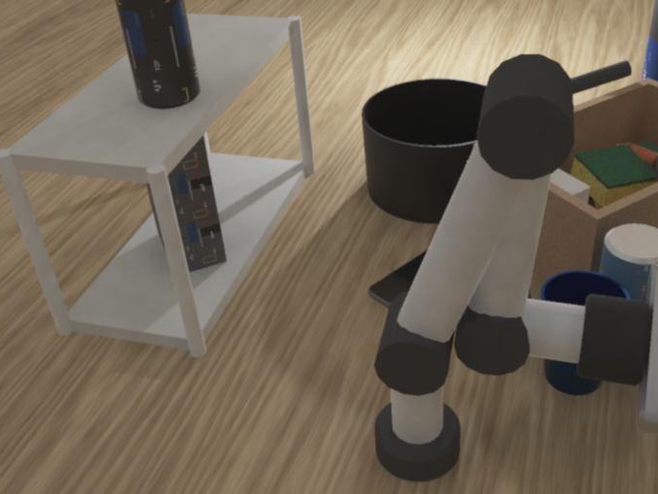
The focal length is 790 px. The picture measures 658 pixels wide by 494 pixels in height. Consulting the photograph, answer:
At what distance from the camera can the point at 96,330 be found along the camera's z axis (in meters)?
0.892

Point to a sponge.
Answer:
[614, 172]

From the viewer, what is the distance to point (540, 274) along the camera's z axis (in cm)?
91.8

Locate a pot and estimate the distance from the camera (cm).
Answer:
(432, 122), 115.0 cm

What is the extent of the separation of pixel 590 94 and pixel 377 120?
0.416 meters

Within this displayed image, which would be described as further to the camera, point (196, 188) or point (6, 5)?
point (6, 5)

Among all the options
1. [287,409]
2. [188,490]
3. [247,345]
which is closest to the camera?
[188,490]

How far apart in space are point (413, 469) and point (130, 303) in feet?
1.299

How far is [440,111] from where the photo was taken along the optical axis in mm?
1139

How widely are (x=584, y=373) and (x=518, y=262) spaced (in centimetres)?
11.3

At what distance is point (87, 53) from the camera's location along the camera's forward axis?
159.3 centimetres

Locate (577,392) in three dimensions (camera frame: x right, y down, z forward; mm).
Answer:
(242, 142, 766)

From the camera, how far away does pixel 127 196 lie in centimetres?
113.5

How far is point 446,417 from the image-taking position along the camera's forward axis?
715 mm

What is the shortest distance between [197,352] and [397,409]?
264 mm

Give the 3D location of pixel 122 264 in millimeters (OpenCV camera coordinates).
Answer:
(-252, 21, 974)

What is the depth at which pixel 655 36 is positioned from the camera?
106.4cm

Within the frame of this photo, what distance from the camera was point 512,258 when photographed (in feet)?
1.865

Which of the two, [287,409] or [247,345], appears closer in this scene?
[287,409]
